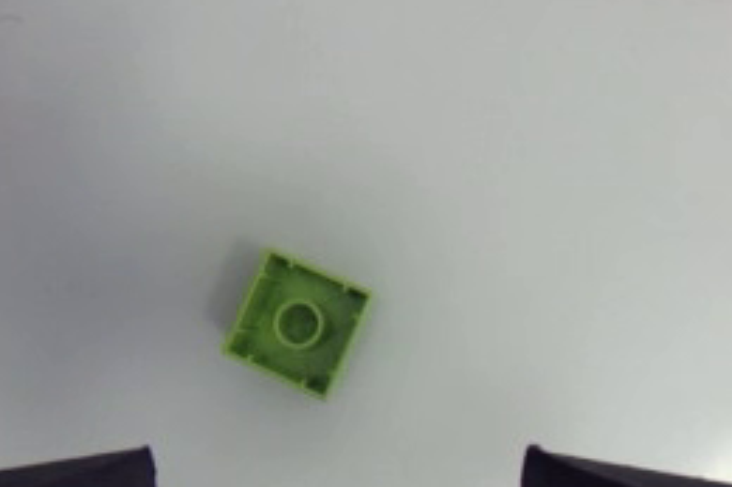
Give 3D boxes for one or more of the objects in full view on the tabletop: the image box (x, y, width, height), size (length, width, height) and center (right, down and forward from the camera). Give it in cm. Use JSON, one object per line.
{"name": "green toy brick", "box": [222, 251, 150, 146], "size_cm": [3.2, 3.1, 2.2], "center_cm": [-1.8, 2.2, 17.7]}

